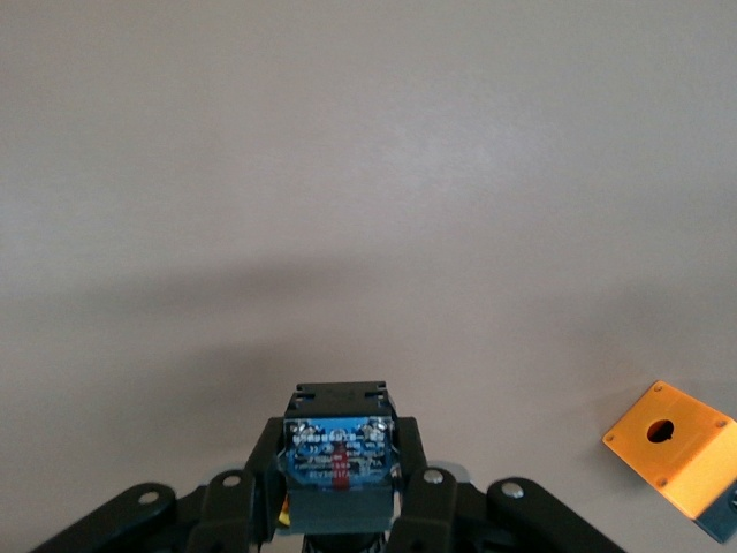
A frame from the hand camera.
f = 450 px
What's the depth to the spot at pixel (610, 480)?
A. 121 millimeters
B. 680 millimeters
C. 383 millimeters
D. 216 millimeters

C.

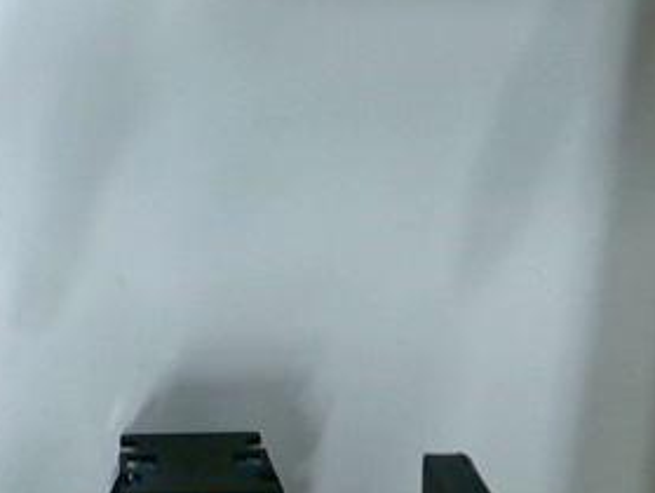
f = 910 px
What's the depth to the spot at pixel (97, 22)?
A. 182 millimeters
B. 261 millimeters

A.

